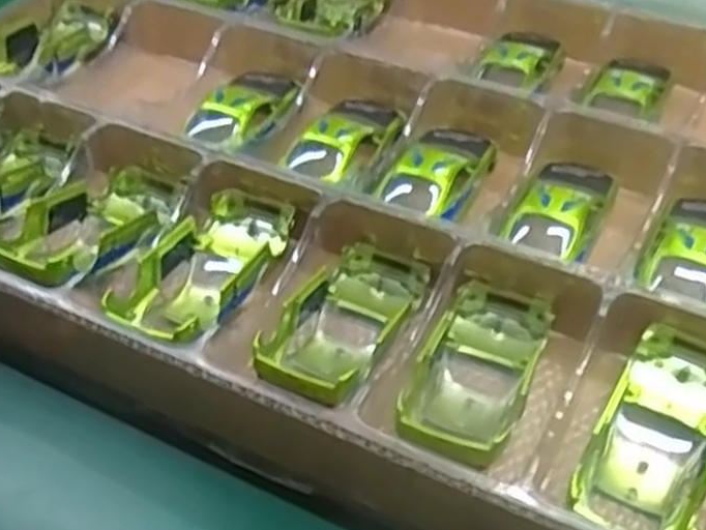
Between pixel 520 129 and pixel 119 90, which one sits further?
pixel 119 90

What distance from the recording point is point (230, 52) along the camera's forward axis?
64.1cm

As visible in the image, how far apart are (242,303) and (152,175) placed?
136 millimetres

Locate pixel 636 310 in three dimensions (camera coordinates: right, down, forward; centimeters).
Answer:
(14.2, 2.4, 42.7)

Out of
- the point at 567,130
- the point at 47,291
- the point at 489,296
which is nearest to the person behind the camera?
the point at 47,291

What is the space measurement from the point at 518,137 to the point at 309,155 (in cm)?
14.1

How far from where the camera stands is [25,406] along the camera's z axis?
1.442 ft

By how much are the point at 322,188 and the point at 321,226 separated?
0.024m

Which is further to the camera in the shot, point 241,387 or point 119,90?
point 119,90

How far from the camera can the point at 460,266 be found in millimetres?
447

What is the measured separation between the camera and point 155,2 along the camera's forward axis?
2.112 ft

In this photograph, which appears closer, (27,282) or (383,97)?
(27,282)

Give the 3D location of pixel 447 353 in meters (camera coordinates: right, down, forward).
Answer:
(0.050, 0.048, 0.443)

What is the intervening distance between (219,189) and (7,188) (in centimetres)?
12.6

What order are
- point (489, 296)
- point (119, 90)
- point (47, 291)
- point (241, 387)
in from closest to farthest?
point (241, 387) → point (47, 291) → point (489, 296) → point (119, 90)

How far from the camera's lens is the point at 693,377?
422 millimetres

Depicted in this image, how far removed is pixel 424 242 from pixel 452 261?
0.096 ft

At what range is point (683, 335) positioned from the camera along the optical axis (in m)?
0.426

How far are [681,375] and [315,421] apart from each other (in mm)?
191

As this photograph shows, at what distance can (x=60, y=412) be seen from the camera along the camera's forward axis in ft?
1.493

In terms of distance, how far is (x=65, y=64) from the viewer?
2.053 feet

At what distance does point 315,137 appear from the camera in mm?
538

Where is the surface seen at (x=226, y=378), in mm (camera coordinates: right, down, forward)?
(-58, 53, 374)
